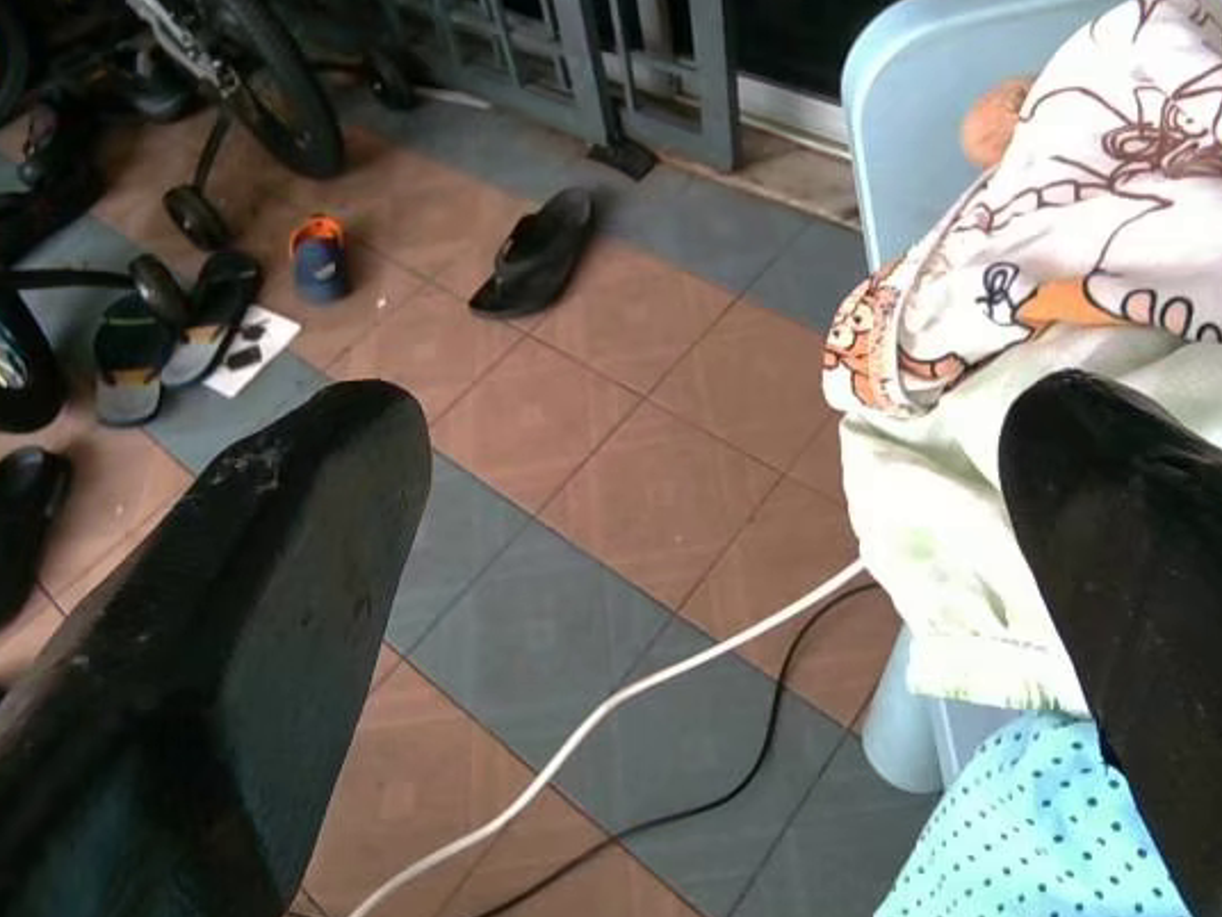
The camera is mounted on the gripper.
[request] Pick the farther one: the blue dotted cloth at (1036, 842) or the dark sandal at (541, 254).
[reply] The dark sandal.
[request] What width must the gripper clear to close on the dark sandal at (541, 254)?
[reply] Roughly 3.7 inches.
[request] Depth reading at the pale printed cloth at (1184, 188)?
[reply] Roughly 7.7 inches.
